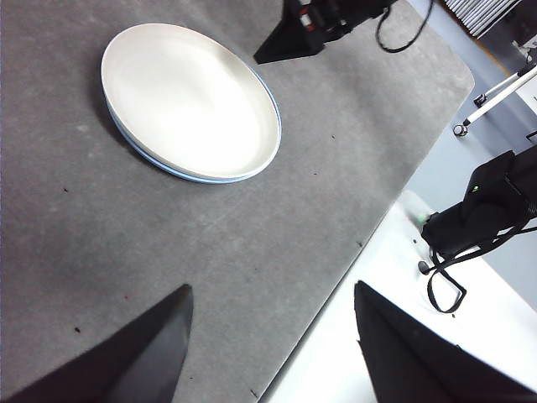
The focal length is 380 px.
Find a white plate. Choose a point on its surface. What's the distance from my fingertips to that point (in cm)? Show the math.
Where the fingertips would meet: pixel (277, 293), depth ≈ 12.3 cm
White plate: pixel (196, 109), depth ≈ 44.6 cm
Forward = object depth - fingertip depth = 44.6 - 12.3 = 32.3 cm
Right of the fingertips ≈ -9.2 cm
Down from the fingertips ≈ -13.8 cm
Distance = √(forward² + right² + down²) = √(32.3² + (-9.2)² + (-13.8)²) = 36.3 cm
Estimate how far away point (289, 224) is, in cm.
44.4
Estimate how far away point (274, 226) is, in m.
0.433
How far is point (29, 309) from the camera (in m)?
0.291
